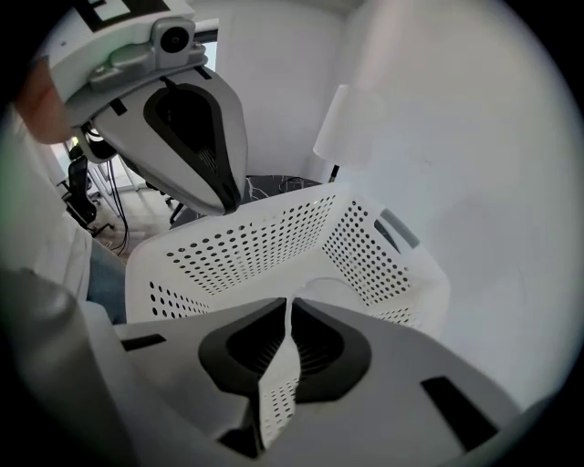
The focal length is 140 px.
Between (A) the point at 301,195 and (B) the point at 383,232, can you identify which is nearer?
(A) the point at 301,195

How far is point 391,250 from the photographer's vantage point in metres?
0.211

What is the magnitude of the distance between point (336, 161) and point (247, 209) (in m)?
0.249

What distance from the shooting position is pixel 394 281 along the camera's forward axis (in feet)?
0.715

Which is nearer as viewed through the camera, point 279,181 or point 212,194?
point 212,194

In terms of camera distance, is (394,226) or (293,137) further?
(293,137)

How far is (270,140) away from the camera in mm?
1384

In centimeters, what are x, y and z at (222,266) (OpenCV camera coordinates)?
(-11.4, 5.7, 20.7)

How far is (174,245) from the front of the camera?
0.130 metres

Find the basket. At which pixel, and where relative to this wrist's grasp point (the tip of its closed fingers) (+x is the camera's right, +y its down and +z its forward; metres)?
(265, 241), offset (-0.038, -0.038, 0.118)

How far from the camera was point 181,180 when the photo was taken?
0.056 meters

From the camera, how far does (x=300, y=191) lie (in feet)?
0.636

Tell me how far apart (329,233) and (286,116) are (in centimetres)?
148.5

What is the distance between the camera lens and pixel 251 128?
1248mm

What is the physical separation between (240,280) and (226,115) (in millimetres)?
281

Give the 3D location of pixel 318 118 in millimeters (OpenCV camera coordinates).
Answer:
(275, -1219, 1222)

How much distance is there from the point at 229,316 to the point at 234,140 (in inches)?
4.13

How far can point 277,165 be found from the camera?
1.658m

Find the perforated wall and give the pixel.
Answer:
[278,401]
